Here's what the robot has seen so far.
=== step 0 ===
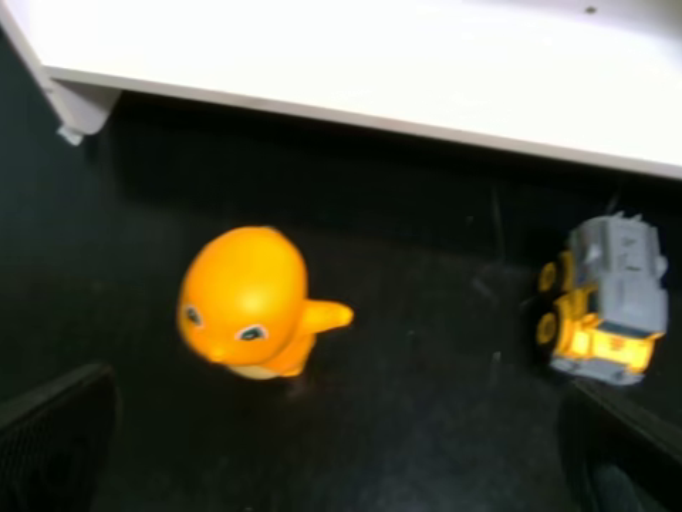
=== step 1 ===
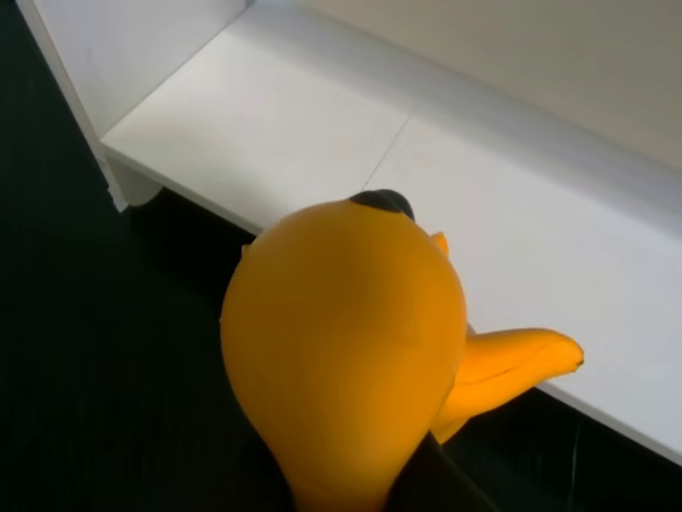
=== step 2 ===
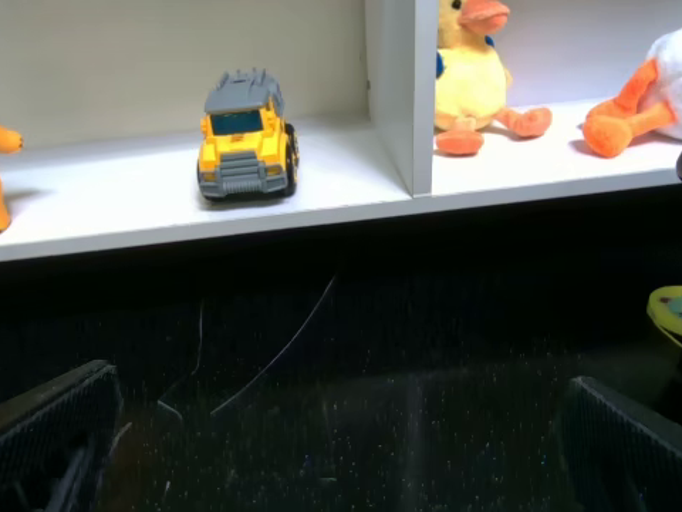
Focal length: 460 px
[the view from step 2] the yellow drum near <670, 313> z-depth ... 31 cm
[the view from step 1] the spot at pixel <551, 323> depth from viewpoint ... 26 cm
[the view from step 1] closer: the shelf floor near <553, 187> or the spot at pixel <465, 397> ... The spot at pixel <465, 397>
